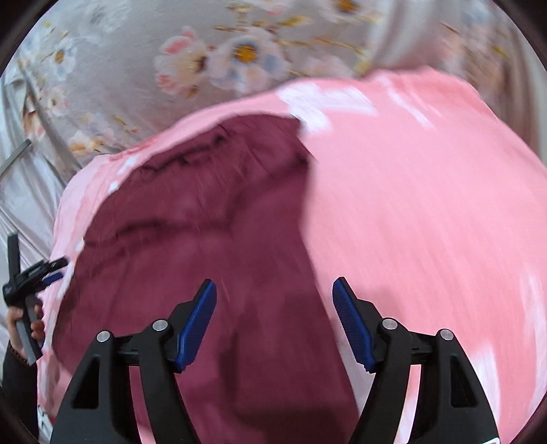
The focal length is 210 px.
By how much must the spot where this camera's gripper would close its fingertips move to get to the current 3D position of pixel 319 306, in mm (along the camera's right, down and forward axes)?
(33, 22, 23)

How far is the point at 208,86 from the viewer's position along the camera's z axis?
478mm

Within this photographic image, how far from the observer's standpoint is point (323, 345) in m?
0.134

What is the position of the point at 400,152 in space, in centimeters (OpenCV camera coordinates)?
(17.9, -11.0, 25.0)

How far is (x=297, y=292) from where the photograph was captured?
0.160 meters

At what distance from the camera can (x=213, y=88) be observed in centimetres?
48.8

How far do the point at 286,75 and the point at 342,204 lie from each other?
46.9 cm

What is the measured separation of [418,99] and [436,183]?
0.325 metres

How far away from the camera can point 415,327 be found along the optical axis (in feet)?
0.405

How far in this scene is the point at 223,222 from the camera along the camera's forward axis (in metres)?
0.236

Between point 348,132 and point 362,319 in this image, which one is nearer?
point 362,319

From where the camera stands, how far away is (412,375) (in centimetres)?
10.1

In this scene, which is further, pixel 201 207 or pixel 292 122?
pixel 292 122

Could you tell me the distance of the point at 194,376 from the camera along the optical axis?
13.2 cm

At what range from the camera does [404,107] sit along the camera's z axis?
33.0cm

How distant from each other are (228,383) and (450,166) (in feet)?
1.166

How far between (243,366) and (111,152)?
0.896 meters

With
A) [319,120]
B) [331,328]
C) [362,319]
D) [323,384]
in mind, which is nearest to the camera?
[362,319]

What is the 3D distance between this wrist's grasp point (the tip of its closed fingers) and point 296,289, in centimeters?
3.7

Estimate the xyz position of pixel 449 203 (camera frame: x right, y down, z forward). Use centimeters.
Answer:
(19.8, -3.0, 18.0)

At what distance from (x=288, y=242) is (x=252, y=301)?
0.060 metres

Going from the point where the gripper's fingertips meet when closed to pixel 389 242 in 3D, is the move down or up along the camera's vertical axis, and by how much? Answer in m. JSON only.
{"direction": "up", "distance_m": 0.024}

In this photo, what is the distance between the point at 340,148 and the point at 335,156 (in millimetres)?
22

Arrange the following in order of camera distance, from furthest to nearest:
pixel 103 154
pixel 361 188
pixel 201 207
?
pixel 103 154 > pixel 201 207 > pixel 361 188

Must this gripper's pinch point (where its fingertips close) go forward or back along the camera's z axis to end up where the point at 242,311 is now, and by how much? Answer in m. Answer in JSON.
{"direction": "forward", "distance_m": 0.034}

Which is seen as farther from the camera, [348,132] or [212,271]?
[348,132]

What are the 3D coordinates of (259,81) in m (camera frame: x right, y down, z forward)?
(-0.042, -0.410, 0.486)
